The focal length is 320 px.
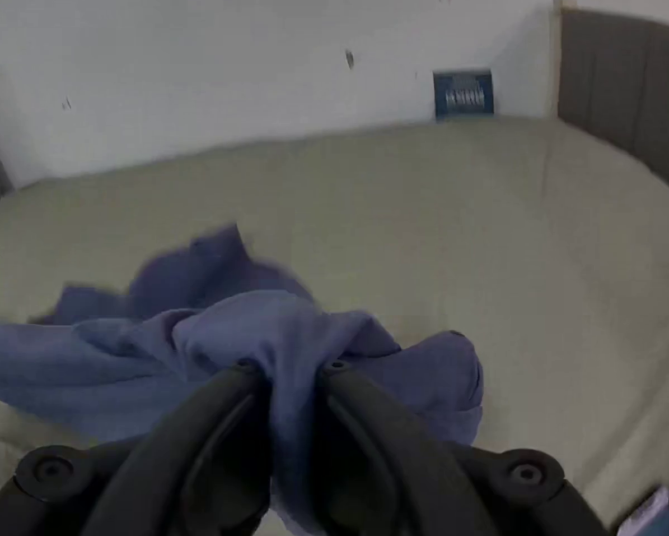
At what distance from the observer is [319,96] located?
75.0 cm

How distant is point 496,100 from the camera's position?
2.461 feet

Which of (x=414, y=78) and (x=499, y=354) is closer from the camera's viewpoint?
(x=499, y=354)

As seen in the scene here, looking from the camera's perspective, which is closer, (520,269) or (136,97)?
(520,269)

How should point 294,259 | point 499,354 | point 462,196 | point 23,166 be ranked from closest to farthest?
1. point 499,354
2. point 294,259
3. point 462,196
4. point 23,166

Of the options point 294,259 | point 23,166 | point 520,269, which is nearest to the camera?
point 520,269

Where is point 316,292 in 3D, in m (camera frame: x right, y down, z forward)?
(-0.019, 0.027, 0.338)

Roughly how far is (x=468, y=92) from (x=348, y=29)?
0.363 meters

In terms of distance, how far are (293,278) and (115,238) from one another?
358 millimetres

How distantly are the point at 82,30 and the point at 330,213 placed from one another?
3.068 feet

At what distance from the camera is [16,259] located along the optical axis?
1.453 feet

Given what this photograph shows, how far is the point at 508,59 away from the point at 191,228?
90.3cm

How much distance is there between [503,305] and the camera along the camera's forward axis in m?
0.287

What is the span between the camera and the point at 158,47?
61.8 cm

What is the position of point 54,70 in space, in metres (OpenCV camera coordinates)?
(-0.885, -0.586, 0.591)

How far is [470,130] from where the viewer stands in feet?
1.971

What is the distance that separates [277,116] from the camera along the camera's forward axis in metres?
0.782

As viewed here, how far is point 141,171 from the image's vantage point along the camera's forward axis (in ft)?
2.337

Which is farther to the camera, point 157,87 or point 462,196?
point 157,87

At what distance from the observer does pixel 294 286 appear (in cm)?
33.7

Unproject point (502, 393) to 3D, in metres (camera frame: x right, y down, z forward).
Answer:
(0.136, 0.105, 0.228)

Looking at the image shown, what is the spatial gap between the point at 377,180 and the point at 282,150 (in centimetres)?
27.1

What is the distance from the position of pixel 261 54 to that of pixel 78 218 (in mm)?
609
